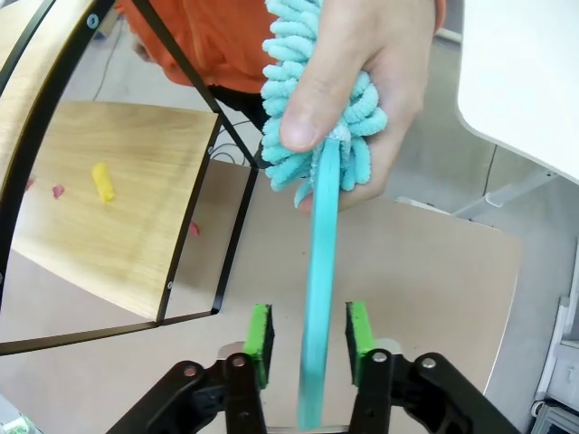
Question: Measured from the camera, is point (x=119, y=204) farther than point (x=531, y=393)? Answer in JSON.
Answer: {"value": false}

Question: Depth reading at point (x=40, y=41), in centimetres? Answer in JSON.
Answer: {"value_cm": 10.9}

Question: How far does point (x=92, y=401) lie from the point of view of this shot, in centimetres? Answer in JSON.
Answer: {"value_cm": 42.2}

